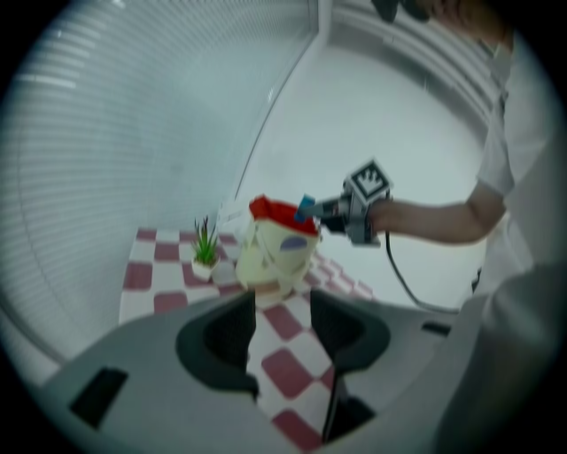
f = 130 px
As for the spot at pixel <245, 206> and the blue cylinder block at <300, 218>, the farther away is the spot at pixel <245, 206>.
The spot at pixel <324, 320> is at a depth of 7.7 cm.
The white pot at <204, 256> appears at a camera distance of 25.9 cm.
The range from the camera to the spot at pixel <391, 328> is 3.8 cm.
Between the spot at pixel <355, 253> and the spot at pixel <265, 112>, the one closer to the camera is the spot at pixel <265, 112>.
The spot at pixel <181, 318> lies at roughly 4.6 cm from the camera.
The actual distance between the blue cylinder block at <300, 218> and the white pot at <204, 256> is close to 22.7 cm.
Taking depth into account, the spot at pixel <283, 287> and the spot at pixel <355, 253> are 80.5 cm apart.
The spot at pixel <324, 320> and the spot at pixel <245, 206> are 96.6 cm apart.
